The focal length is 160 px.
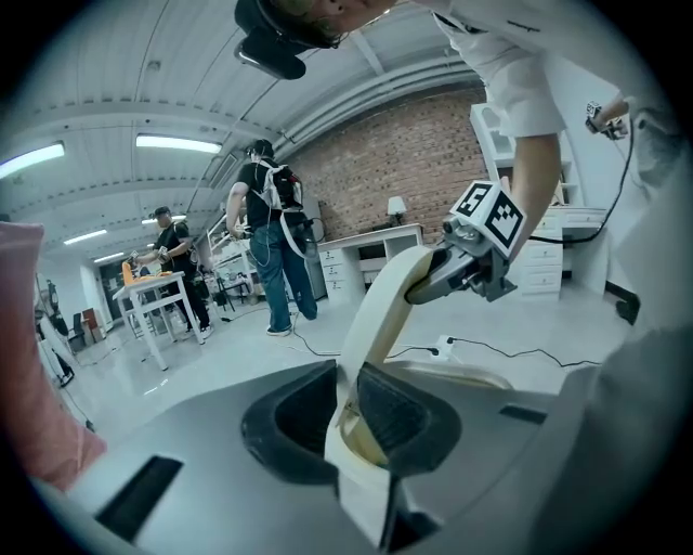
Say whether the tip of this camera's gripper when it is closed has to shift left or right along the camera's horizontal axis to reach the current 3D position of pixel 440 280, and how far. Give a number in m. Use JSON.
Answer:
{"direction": "right", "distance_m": 0.109}

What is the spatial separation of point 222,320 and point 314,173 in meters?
2.710

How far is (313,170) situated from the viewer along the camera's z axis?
2.356 metres

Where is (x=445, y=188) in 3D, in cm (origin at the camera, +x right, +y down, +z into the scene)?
(117.4, -107.4, 157.1)

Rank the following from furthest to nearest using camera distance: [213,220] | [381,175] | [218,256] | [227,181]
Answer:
[213,220], [218,256], [227,181], [381,175]

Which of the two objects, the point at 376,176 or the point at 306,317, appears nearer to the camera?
the point at 306,317

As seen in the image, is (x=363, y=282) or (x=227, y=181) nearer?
(x=363, y=282)

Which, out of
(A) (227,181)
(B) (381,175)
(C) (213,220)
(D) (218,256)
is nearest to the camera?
(B) (381,175)

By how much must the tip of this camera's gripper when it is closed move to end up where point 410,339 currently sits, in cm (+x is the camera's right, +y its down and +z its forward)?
(41.1, 32.1, 84.4)

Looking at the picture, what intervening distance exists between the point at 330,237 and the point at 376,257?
0.832 meters

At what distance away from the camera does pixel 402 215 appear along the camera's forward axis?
189.5cm

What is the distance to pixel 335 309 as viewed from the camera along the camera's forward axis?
1.785 meters

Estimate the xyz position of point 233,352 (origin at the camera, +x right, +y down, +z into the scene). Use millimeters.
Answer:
(-943, 616, 1168)

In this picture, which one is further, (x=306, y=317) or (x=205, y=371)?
(x=306, y=317)

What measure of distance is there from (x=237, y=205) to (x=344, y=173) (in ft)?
5.418

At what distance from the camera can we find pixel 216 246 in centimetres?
348.3

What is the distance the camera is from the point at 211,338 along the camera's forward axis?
4.933ft

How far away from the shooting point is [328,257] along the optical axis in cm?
195.2

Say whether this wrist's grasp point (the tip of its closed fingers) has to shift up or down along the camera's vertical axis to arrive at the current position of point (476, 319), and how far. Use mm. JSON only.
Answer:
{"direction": "down", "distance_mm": 219}

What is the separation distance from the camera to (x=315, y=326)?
1.444m

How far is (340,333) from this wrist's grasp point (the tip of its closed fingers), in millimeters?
1187

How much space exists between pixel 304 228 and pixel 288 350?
101.8cm

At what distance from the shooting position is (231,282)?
2687mm

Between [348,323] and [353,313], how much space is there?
0.676ft

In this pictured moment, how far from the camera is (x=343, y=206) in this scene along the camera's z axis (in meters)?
2.280

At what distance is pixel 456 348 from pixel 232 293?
433.5 cm

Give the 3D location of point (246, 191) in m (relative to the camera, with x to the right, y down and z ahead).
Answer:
(-0.778, -0.710, 1.091)
